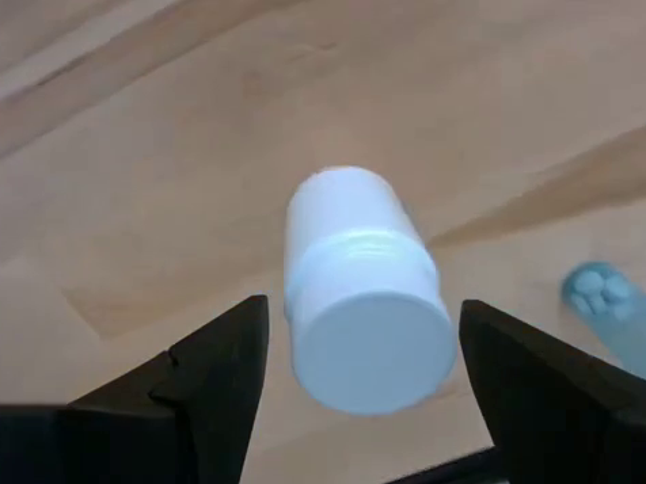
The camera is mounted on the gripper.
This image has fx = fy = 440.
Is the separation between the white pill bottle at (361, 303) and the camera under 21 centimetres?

Yes

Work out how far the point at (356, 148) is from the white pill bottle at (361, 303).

7.4 centimetres

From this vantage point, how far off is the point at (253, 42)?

13.4 centimetres

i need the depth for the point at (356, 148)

15.1 centimetres

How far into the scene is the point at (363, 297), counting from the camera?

9.3 centimetres

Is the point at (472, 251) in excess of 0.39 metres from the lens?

No

